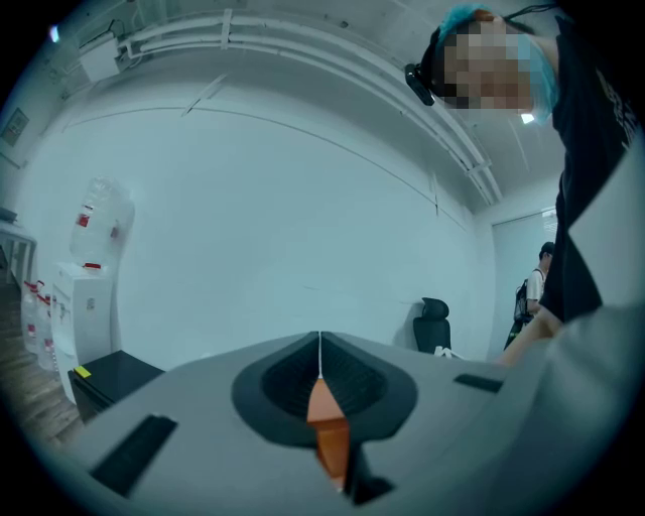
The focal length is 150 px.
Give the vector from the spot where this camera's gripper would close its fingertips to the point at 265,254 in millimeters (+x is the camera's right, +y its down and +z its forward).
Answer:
(-308, -69, 666)

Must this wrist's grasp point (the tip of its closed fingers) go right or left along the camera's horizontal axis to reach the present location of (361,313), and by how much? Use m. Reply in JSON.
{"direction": "right", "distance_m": 0.243}

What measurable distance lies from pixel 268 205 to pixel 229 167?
0.35m

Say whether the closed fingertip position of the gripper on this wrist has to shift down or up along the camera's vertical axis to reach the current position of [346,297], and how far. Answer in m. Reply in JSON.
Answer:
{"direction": "down", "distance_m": 0.194}

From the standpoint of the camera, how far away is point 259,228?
78.1cm

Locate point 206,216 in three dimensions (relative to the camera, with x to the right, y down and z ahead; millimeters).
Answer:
(-622, -221, 684)

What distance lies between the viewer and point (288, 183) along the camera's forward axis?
87.3 centimetres

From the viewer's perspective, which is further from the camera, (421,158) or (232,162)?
(421,158)

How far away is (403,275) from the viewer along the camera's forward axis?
1110 millimetres

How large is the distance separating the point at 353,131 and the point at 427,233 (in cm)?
121.2

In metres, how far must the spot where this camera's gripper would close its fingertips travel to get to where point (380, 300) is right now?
1.00

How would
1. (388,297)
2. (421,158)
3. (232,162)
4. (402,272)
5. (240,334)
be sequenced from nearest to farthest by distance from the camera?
(240,334), (232,162), (388,297), (402,272), (421,158)

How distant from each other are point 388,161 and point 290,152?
0.95 metres

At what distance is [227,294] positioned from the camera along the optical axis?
68.0 cm

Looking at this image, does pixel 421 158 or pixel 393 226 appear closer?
pixel 393 226

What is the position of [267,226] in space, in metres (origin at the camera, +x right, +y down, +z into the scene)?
(-0.300, -0.172, 0.798)

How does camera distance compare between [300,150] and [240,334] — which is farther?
[300,150]

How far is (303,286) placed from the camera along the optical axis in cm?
82.5

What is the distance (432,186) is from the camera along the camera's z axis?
153.5cm

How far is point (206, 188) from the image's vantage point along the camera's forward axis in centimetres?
69.4

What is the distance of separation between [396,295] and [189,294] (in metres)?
1.30

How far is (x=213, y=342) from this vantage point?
2.019 feet

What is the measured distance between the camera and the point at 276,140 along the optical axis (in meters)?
0.88

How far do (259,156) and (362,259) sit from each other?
0.95 m

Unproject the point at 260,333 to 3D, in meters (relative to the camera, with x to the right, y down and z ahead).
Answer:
(-0.320, 0.393, 0.708)

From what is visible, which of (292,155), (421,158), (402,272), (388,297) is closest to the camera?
(292,155)

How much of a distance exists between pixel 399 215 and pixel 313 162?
2.659 feet
